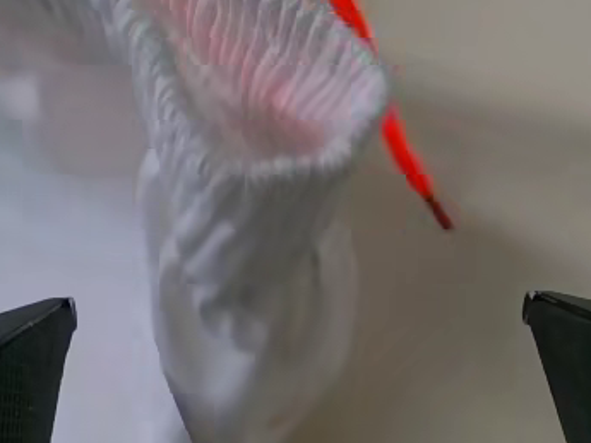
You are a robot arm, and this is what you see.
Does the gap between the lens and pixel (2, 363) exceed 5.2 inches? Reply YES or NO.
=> NO
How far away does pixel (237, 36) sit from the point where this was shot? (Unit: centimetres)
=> 9.1 centimetres
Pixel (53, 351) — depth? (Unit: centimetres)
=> 8.9 centimetres
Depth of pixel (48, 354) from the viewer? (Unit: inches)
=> 3.4 inches
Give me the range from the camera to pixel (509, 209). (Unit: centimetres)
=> 16.2 centimetres
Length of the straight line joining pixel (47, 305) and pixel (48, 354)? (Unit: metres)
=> 0.008 metres
